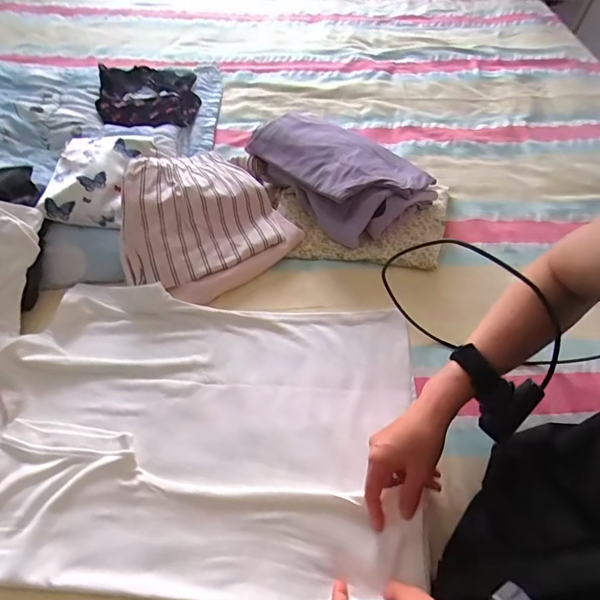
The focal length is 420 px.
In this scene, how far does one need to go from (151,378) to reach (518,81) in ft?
3.453

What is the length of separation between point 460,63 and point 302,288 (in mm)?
833

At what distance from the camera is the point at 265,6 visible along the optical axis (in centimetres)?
122.4

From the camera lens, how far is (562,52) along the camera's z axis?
1035mm

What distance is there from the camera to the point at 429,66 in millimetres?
1017

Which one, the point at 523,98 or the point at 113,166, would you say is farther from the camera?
the point at 523,98

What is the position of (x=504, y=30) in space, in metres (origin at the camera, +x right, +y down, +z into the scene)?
(0.619, -0.815, 1.205)

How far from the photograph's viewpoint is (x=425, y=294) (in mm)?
624

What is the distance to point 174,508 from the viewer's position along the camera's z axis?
0.472 metres

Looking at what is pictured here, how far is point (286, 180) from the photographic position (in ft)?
2.303

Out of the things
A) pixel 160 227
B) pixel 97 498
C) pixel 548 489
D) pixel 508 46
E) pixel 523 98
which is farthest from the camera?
pixel 508 46

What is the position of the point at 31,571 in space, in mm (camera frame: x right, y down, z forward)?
(-268, 270, 434)

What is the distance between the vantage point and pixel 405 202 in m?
0.639

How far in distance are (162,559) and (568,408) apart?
0.520m

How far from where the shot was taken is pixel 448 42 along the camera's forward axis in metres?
1.096

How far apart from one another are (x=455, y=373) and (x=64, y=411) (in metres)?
0.470

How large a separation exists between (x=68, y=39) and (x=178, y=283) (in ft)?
2.902

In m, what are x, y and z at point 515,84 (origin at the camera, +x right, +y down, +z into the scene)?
(0.523, -0.524, 0.970)

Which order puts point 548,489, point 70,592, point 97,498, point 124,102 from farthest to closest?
point 124,102 > point 97,498 > point 70,592 > point 548,489

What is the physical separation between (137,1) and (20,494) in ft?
4.396

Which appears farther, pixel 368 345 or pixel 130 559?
pixel 368 345

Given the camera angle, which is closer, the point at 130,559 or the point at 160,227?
the point at 130,559

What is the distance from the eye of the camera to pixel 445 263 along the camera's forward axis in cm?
65.1
